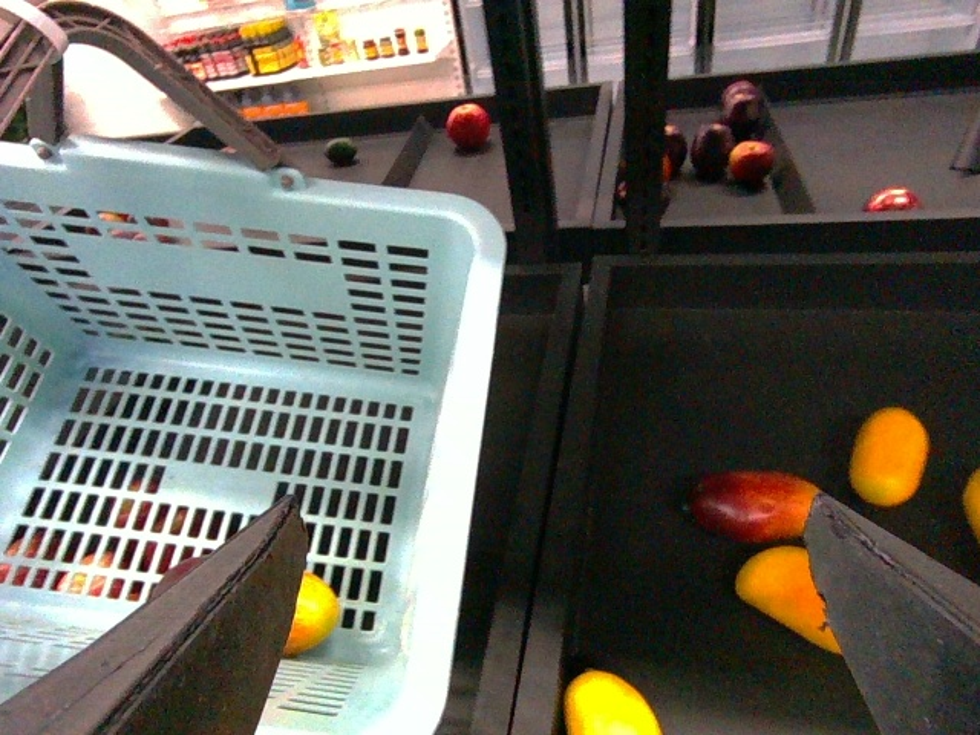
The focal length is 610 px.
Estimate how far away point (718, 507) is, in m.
0.537
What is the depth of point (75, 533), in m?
0.450
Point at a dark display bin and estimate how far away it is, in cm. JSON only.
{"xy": [640, 581], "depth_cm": 52.2}
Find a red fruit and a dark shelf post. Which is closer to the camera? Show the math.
Red fruit: pixel (746, 506), depth ≈ 53.1 cm
Dark shelf post: pixel (529, 213), depth ≈ 78.9 cm
Depths: 53.1 < 78.9
Answer: red fruit
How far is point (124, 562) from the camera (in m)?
0.442
